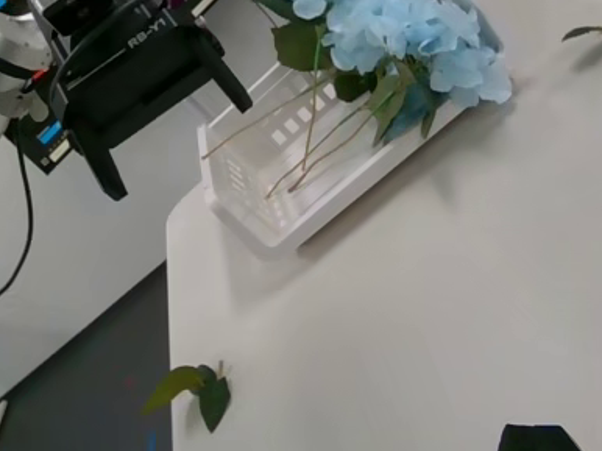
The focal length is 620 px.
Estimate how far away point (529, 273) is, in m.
0.454
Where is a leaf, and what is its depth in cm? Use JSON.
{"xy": [214, 401], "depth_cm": 60.4}
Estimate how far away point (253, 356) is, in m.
0.624
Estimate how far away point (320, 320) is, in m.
0.589
